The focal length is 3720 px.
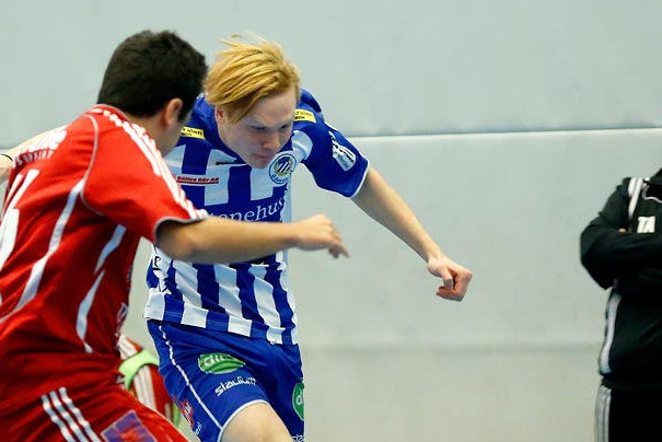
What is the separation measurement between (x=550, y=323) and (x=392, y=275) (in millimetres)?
740

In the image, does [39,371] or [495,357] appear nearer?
[39,371]

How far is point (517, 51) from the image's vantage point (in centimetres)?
1451

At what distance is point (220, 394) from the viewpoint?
31.0 ft

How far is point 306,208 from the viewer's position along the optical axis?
15360 millimetres

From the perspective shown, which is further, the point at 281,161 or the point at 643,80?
the point at 643,80

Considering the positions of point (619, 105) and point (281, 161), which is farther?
point (619, 105)

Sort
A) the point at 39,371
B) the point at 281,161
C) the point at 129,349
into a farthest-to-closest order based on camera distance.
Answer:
the point at 129,349 > the point at 281,161 > the point at 39,371

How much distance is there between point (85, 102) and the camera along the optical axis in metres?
15.3

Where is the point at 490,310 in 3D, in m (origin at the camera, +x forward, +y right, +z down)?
(14.45, 0.62, 0.35)

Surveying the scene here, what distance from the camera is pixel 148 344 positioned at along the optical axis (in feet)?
49.6

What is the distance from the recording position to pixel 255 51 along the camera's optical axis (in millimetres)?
9456

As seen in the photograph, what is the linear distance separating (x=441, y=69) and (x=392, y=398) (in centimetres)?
131

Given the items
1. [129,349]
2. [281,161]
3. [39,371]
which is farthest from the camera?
[129,349]

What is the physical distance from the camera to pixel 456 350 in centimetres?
1447

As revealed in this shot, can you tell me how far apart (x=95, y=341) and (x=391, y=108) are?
6.79 metres

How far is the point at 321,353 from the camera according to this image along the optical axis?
14754 millimetres

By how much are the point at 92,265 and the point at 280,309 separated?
2134 millimetres

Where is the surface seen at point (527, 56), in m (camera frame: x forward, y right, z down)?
(14.48, 0.77, -0.64)

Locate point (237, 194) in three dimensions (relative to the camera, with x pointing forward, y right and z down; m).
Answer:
(10.10, -0.25, -0.07)

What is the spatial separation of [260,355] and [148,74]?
5.99ft

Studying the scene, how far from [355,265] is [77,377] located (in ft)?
22.8

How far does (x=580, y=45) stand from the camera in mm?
14391
